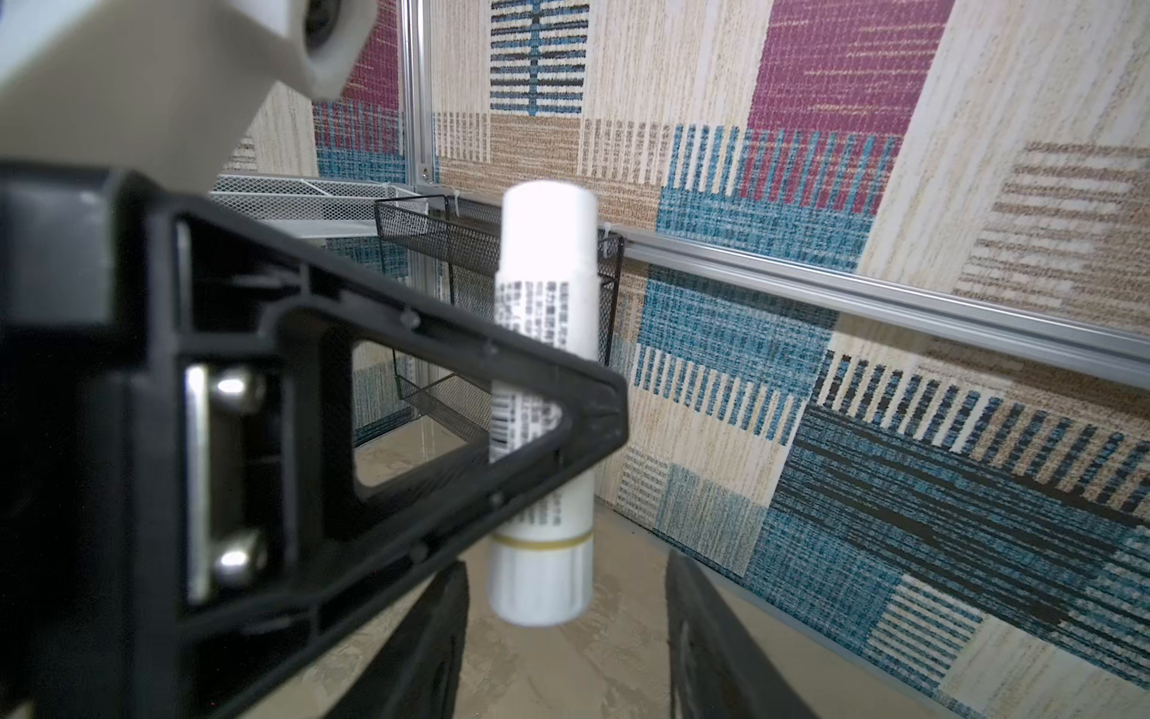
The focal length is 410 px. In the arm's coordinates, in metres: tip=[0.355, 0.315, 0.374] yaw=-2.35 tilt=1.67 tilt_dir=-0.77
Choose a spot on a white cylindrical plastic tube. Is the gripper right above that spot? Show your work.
White cylindrical plastic tube: pixel (541, 582)
Spot straight below the gripper: (564, 585)
Error right in the picture ≈ -0.006 m
Error up in the picture ≈ -0.008 m
Picture right, in the arm's axes = (cos(yaw), sin(yaw)) = (cos(-2.35), sin(-2.35)) = (-0.703, -0.711)
Picture up, in the arm's axes = (-sin(yaw), cos(yaw)) = (0.711, -0.703)
Move = error right × picture right + error up × picture up = -0.006 × (-0.703, -0.711) + (-0.008) × (0.711, -0.703) = (-0.001, 0.010) m
Target = tip + move = (0.355, 0.315) + (-0.001, 0.010) = (0.354, 0.325) m
Length of the move = √((-0.001)² + 0.010²) = 0.010 m
Lined up (within 0.02 m)? 0.010 < 0.02, so yes
